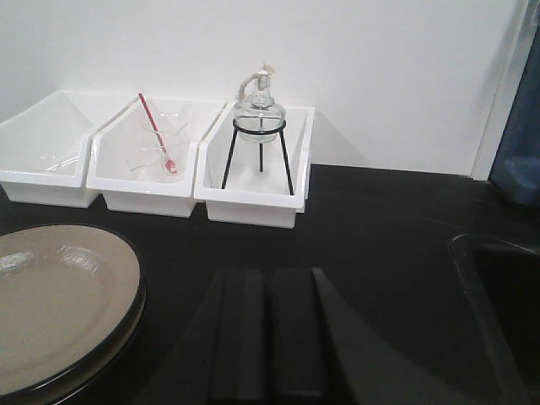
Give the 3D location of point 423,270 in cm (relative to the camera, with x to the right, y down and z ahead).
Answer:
(20.1, 10.5, 54.8)

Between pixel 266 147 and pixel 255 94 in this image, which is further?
pixel 266 147

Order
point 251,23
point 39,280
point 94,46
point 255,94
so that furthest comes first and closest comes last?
point 94,46, point 251,23, point 255,94, point 39,280

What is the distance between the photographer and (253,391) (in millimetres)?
71

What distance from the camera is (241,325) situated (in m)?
0.088

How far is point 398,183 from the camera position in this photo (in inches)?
28.93

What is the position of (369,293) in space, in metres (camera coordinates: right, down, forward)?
(0.122, 0.126, 0.510)

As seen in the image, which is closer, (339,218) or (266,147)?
(339,218)

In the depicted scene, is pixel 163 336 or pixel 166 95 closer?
pixel 163 336

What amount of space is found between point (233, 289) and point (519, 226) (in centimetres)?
65.2

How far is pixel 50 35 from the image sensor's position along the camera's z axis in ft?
2.411

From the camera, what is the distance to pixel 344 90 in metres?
0.716

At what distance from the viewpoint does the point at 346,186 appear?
724 millimetres

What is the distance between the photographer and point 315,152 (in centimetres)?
78.5

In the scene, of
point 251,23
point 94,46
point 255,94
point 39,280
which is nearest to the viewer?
point 39,280

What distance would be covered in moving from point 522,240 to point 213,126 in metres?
0.487

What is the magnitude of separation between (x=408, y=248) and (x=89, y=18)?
2.077ft

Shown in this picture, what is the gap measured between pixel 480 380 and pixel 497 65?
0.480 meters

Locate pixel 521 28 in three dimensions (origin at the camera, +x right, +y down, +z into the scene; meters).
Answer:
(0.374, -0.241, 0.628)

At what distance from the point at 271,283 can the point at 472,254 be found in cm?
55.2

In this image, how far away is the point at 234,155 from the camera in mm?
724

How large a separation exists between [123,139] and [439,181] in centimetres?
53.8

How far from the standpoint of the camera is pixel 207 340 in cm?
8.3
